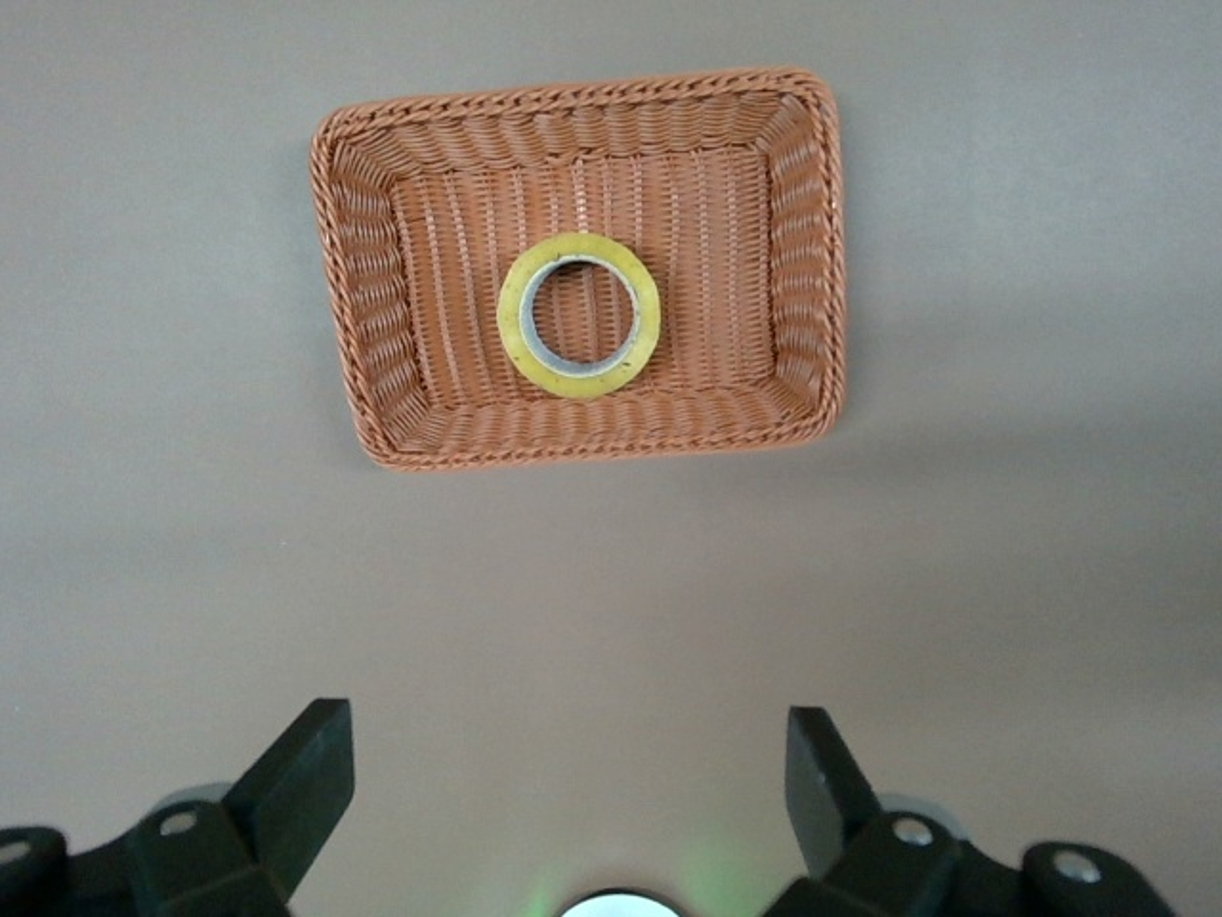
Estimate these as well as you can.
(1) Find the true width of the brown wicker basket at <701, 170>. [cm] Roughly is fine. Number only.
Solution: 24
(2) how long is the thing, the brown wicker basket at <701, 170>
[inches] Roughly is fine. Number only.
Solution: 13
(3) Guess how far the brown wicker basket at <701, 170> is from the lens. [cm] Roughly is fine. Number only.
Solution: 53
